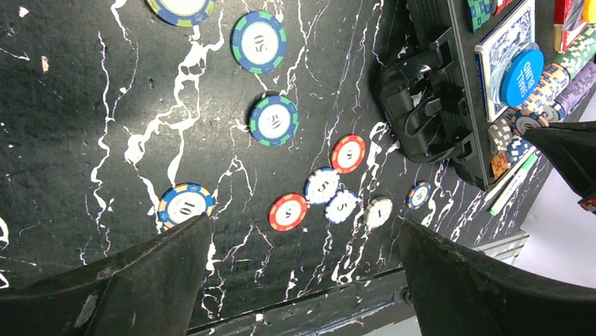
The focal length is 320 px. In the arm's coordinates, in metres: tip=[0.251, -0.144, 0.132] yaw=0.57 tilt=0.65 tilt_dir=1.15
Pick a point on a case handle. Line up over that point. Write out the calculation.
Case handle: pixel (405, 111)
Where the gripper would land: (218, 136)
Offset right in the picture ~ 0.168 m
Offset up in the picture ~ -0.004 m
Picture right, in the arm's axes = (cos(yaw), sin(yaw)) = (cos(0.57), sin(0.57)) = (0.842, 0.540)
Picture up, in the arm's axes = (-sin(yaw), cos(yaw)) = (-0.540, 0.842)
Move = offset right * picture right + offset up * picture up = 0.168 * (0.842, 0.540) + (-0.004) * (-0.540, 0.842) = (0.144, 0.087) m
Target = tip + move = (0.251, -0.144) + (0.144, 0.087) = (0.395, -0.057) m
Length of the move = sqrt(0.144**2 + 0.087**2) = 0.168 m
Lined up before the move (within 0.02 m)? 0.168 >= 0.02, so no
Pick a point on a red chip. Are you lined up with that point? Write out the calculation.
Red chip: pixel (287, 211)
Where the gripper would land: (218, 136)
Offset right in the picture ~ 0.053 m
Offset up in the picture ~ -0.086 m
Picture right, in the arm's axes = (cos(yaw), sin(yaw)) = (cos(0.57), sin(0.57)) = (0.842, 0.540)
Picture up, in the arm's axes = (-sin(yaw), cos(yaw)) = (-0.540, 0.842)
Move = offset right * picture right + offset up * picture up = 0.053 * (0.842, 0.540) + (-0.086) * (-0.540, 0.842) = (0.091, -0.044) m
Target = tip + move = (0.251, -0.144) + (0.091, -0.044) = (0.342, -0.188) m
Length of the move = sqrt(0.091**2 + (-0.044)**2) = 0.101 m
Lined up (within 0.02 m)? 0.101 >= 0.02, so no
